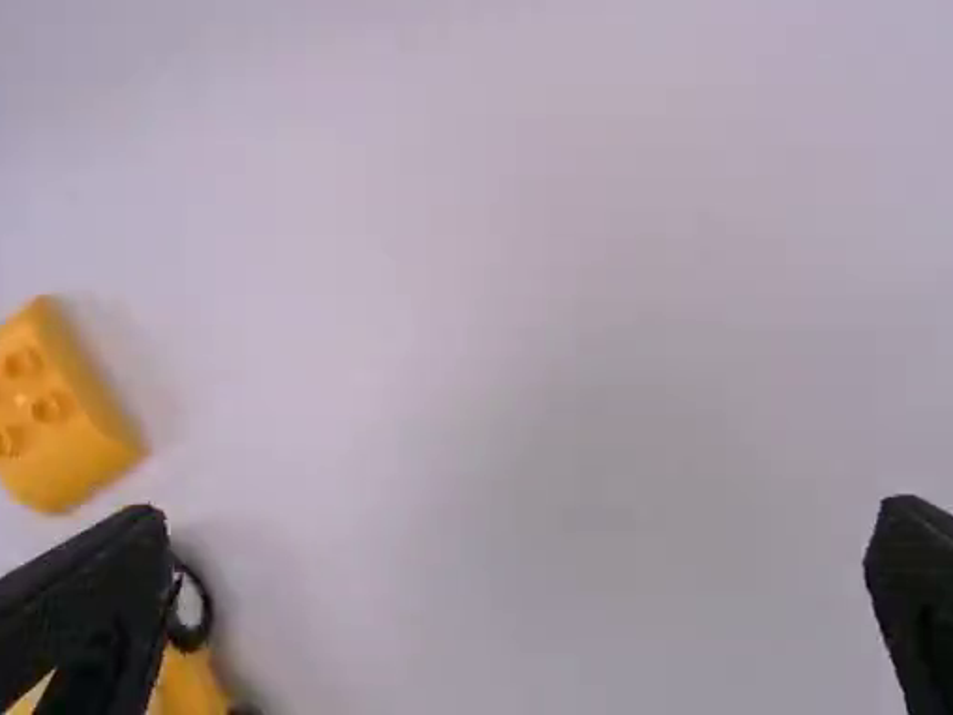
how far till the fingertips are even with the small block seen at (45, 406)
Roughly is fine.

4 inches along the approach axis.

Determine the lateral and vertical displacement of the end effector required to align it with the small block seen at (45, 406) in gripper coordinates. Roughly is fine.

The gripper should go 6 inches to the left and 2 inches down.

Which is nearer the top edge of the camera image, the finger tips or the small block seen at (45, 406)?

The small block seen at (45, 406) is closer to the top edge than the finger tips.

